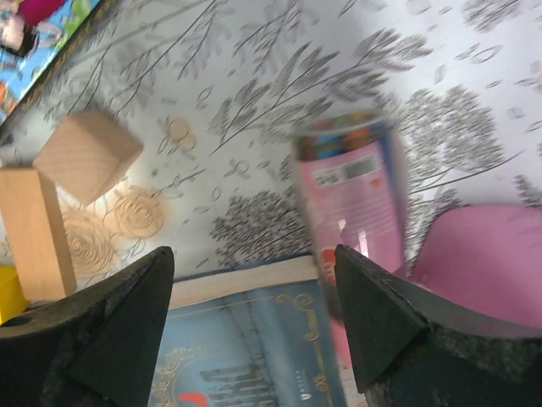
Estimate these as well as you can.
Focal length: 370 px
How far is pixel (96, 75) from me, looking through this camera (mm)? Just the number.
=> 172
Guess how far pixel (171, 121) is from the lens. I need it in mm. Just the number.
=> 179
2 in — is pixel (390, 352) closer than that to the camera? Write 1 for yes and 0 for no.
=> 0
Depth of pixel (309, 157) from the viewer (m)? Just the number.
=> 0.146
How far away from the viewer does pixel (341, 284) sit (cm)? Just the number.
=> 13.9
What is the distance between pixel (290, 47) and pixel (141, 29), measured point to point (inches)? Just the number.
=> 2.7
